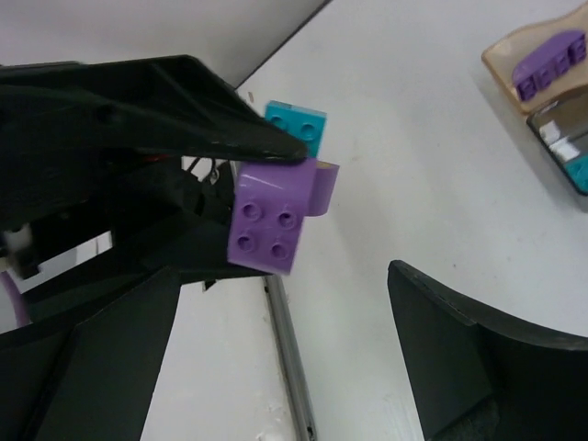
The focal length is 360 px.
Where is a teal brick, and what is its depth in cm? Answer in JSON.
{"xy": [295, 124], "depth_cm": 17.4}
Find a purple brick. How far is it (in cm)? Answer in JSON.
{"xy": [271, 220], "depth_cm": 16.2}
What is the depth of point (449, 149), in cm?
39.3
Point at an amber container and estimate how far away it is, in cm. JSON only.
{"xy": [537, 59], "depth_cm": 32.4}
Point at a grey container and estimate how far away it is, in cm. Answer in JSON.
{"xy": [569, 141], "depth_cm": 30.1}
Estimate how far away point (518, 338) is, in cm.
6.9
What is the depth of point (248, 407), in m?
0.485
